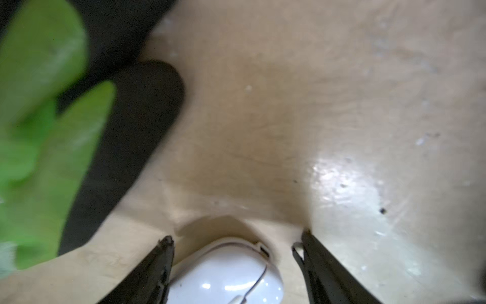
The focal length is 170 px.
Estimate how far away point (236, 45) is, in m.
0.05
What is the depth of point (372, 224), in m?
0.08
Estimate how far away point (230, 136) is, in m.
0.07
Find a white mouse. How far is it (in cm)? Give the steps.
Pixel: (230, 272)
Endpoints: (171, 270), (278, 270)
Apparent size = 278 - 171 = 107 px
Real size ~ 5.5 cm
Distance from the camera = focal length * real size / apparent size = 170 * 5.5 / 107 = 8.7 cm
